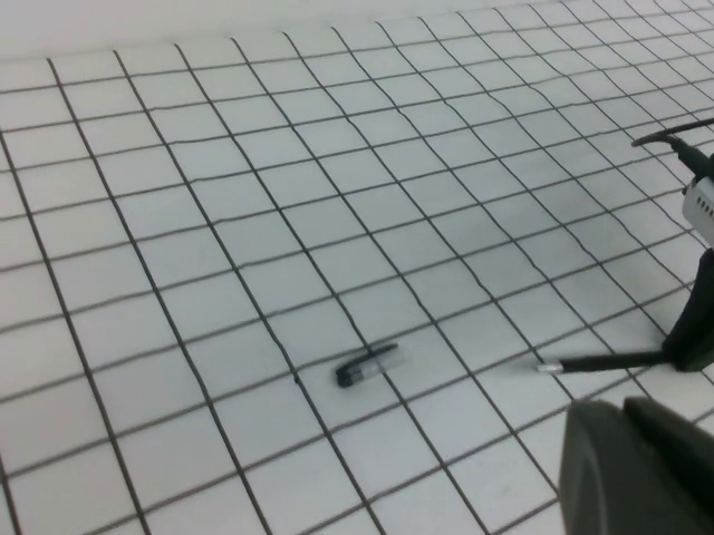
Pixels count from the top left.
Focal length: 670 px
Is the separation between point [262, 428] and the camera under 16 cm? no
What distance separates point [321, 175] from the camera? (Unit: cm) Just the number. 52.6
So how far away from us is point [538, 348] in this picture? (Unit: cm) Just the number. 44.5
Find the distance between point [507, 503] and the camera. (Unit: cm) Just the number. 36.4
